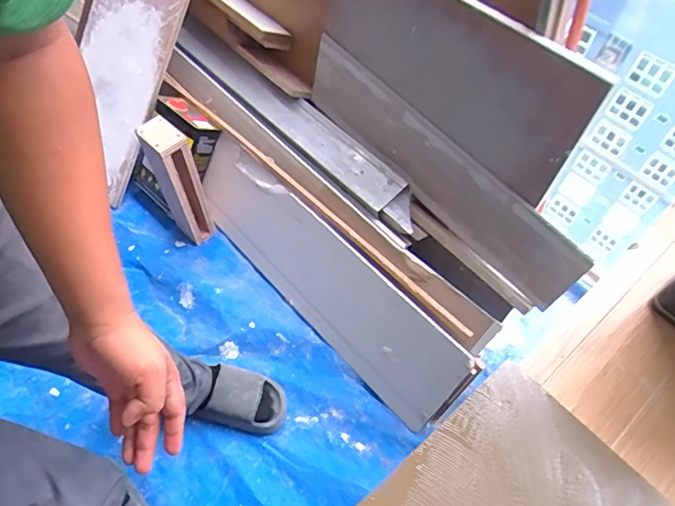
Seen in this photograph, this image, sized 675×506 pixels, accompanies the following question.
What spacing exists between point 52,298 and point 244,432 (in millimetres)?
575

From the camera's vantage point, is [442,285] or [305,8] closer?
[442,285]

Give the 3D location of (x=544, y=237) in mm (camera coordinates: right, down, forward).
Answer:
(373, -28, 887)

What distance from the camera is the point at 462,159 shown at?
96.1 centimetres

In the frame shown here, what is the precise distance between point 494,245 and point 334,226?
0.343 meters

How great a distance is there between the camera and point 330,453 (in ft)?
3.281

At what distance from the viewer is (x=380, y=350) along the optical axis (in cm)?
103.7

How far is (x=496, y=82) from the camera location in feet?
2.671

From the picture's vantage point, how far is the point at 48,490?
77.2 centimetres

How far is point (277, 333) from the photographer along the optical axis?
1113 mm

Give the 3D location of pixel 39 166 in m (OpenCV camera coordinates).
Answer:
(-0.228, -0.066, 0.375)

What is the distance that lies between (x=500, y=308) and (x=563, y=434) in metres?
0.570

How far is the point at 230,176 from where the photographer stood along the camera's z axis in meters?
1.258

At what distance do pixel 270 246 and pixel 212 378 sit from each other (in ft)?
1.140

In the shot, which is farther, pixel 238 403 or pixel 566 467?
pixel 238 403

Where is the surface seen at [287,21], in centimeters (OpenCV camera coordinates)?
(-13.2, -60.3, 128.3)

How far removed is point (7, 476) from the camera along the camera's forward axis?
69.0 centimetres

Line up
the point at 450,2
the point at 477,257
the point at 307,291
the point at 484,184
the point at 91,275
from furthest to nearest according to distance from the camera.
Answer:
the point at 307,291, the point at 477,257, the point at 484,184, the point at 450,2, the point at 91,275

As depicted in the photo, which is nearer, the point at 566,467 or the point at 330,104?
the point at 566,467

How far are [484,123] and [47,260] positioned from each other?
764 mm

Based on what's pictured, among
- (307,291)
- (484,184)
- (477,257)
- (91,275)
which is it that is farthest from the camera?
(307,291)

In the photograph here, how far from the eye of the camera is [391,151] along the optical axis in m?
1.119

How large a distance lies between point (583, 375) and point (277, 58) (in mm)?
1176
